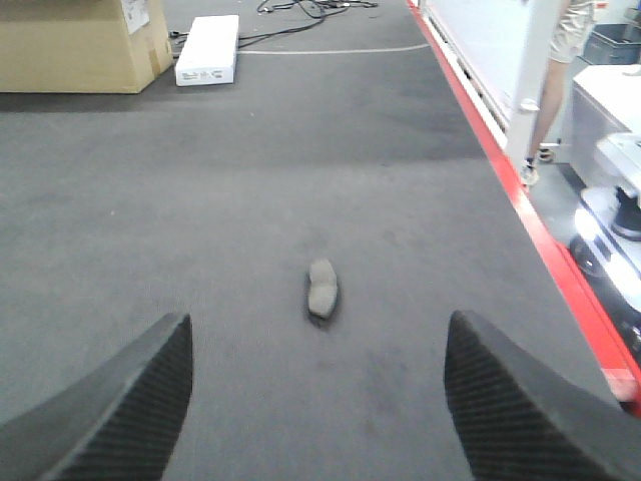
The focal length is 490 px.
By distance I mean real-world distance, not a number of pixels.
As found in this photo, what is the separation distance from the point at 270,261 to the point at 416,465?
0.285 meters

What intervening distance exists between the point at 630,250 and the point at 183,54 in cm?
136.1

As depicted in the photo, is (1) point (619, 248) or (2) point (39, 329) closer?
(2) point (39, 329)

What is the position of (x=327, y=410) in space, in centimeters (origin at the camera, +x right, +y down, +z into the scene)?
(0.6, 15.5, 41.4)

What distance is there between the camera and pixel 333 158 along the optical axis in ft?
2.611

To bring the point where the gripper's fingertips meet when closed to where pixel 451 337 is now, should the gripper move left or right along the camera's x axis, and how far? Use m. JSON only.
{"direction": "right", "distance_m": 0.033}

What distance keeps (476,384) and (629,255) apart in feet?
5.133

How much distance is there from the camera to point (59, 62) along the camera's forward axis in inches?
46.82

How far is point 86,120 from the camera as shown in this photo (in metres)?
1.095

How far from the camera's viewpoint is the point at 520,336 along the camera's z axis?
1.750 feet

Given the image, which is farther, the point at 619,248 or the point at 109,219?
the point at 619,248

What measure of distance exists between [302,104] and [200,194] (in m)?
0.326

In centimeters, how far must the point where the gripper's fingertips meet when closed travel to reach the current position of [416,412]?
32.6

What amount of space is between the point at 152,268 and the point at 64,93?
88.5 cm

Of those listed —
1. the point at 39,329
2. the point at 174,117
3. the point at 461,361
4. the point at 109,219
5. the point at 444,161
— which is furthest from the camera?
the point at 174,117

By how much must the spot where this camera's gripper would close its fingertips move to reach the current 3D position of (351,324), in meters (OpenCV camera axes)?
(0.031, 0.070, 0.373)

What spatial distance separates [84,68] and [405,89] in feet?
2.520

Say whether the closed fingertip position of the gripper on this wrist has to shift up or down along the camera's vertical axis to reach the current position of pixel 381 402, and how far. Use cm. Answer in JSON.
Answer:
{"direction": "down", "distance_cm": 12.0}

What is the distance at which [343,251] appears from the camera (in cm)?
59.9

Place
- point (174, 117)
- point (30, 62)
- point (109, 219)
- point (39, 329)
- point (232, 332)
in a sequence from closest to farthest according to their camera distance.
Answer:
1. point (232, 332)
2. point (39, 329)
3. point (109, 219)
4. point (174, 117)
5. point (30, 62)

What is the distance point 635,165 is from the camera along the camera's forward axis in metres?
1.402

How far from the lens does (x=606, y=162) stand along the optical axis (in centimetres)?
149.8

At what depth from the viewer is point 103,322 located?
0.501m

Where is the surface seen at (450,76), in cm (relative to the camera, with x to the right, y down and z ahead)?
(32.8, -37.2, 125.3)

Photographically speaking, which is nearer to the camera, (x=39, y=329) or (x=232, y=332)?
(x=232, y=332)

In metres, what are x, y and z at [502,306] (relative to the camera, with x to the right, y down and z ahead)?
(0.210, 0.094, 0.571)

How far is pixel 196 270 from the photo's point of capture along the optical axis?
0.577 m
